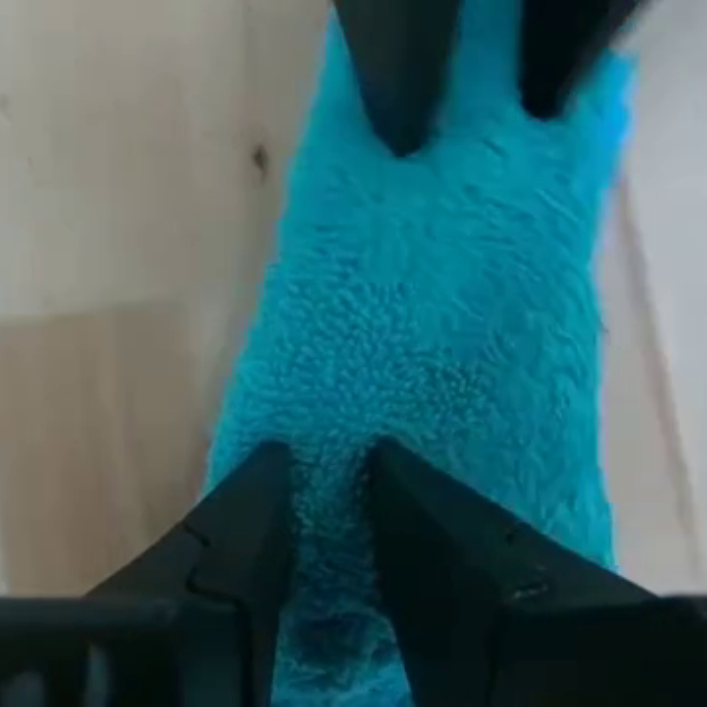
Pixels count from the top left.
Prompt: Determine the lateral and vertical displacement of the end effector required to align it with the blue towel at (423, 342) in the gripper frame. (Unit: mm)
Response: Correction is 16 mm to the right and 20 mm up.

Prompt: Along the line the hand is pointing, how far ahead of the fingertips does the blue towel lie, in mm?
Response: The blue towel is 7 mm ahead.

